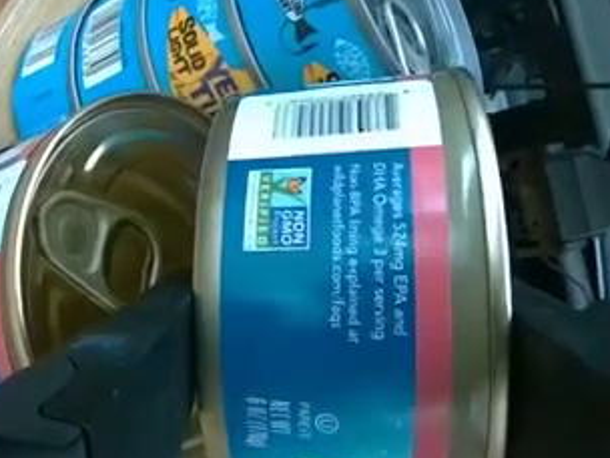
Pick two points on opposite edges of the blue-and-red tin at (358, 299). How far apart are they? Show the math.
Real size ≈ 4.3 cm
Endpoints: (197, 299), (510, 299)
Size in pixels = 510 - 197 = 313 px
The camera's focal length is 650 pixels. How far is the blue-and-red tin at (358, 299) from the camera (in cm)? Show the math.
Distance from the camera = focal length × real size / size in pixels = 650 × 4.3 / 313 = 8.9 cm
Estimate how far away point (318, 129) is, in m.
0.102
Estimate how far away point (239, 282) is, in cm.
9.3
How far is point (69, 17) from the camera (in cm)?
23.6
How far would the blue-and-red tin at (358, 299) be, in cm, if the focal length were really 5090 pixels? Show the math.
Distance from the camera = focal length × real size / size in pixels = 5090 × 4.3 / 313 = 69.9 cm
